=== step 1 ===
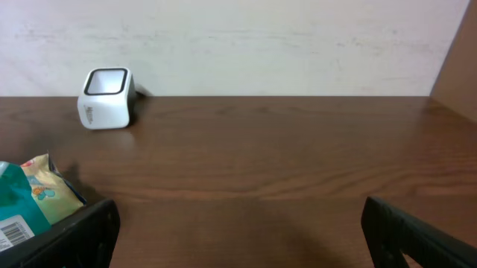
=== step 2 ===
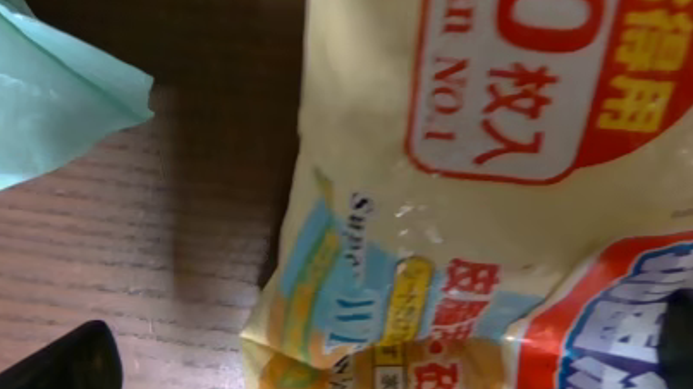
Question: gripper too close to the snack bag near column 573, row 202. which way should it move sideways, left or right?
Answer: Left

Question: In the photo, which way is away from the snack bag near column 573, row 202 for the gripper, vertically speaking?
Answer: Down

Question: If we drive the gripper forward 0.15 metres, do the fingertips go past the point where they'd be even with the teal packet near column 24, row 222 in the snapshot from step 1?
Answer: Yes

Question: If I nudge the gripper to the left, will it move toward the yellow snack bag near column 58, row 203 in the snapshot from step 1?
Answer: Yes

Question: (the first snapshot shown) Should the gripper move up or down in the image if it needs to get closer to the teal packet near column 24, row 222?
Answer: Down

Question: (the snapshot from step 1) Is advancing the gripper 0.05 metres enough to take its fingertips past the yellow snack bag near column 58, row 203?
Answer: No

